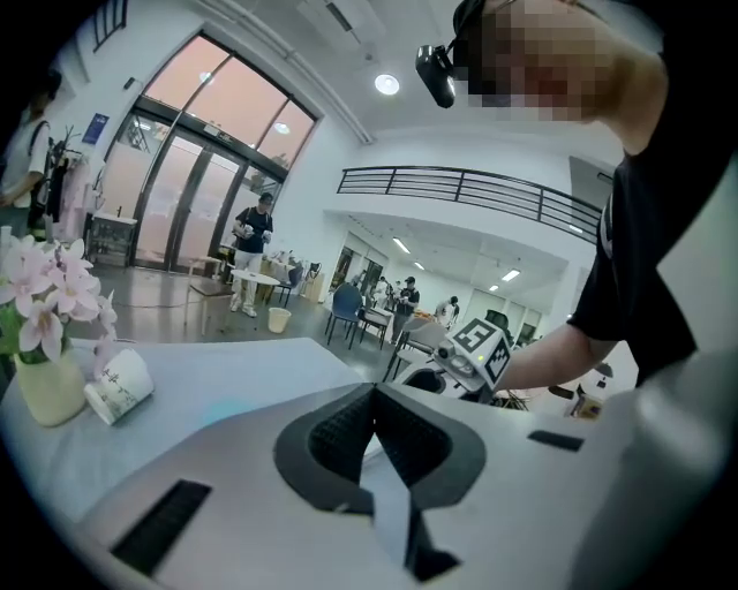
Is the camera closer to the surface at (276, 237) than to the surface at (219, 214)? Return a boolean.
False
Work out how far the surface at (385, 156) is from the camera's viewpoint. Roughly is fine.
Roughly 3.7 meters
What's the range from the camera to the surface at (317, 296)? Roughly is fine.
Roughly 4.7 meters
Taking depth into account, what's the distance between the surface at (295, 376) and the surface at (516, 240)? Roughly is fine.
Roughly 3.3 meters
What's the as-the-crow-flies distance from the surface at (219, 214) to the surface at (385, 156)? Roughly is fine.
Roughly 4.0 meters
When you look at this photo, can you tell me which of the two, the surface at (368, 195) or the surface at (516, 240), is positioned farther away from the camera that took it?
The surface at (368, 195)
